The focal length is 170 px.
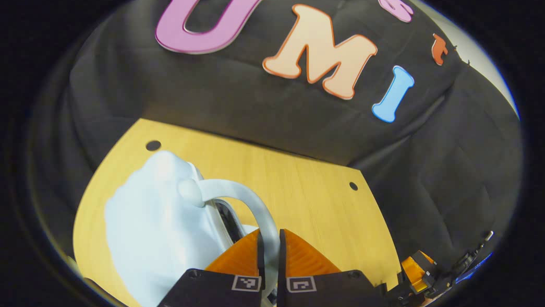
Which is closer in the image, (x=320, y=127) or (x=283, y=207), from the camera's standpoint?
(x=283, y=207)

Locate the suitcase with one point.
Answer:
[160,233]

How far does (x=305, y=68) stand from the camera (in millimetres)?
437

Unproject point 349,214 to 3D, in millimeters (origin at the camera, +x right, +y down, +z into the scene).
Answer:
(291, 260, 544)

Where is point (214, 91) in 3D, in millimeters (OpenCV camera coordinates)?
(-184, -225, 477)

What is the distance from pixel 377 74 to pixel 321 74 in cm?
22.5

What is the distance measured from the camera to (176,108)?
0.511 meters

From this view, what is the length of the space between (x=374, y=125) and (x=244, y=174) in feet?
1.871

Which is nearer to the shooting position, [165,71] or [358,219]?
[165,71]

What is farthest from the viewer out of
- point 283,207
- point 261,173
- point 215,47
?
point 261,173

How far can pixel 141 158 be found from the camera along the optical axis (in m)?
0.410

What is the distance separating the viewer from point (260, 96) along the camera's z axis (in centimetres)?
50.6

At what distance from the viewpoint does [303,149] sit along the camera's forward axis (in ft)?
2.269

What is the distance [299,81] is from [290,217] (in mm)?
469

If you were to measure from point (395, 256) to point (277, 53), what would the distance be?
95.8 cm

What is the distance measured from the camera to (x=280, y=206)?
477 millimetres

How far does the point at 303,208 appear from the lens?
50.2 cm

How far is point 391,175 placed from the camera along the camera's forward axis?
637 mm
